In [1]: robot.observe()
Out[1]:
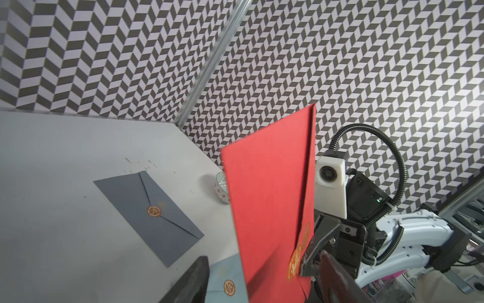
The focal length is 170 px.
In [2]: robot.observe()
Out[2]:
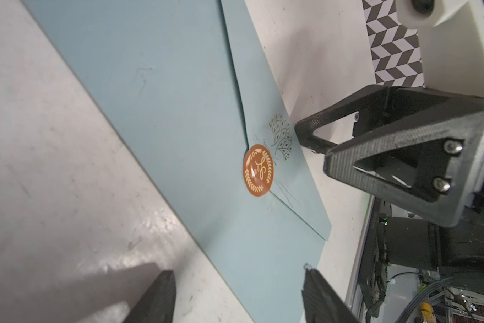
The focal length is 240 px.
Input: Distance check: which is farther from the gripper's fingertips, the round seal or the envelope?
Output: envelope
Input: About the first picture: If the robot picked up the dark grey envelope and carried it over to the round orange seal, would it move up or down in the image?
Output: down
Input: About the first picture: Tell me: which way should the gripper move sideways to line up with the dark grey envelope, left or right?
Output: left
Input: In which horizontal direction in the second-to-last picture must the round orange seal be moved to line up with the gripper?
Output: right
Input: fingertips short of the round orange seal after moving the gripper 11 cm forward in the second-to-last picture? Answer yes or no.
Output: Yes.
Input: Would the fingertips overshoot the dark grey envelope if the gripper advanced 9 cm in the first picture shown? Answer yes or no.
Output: No.
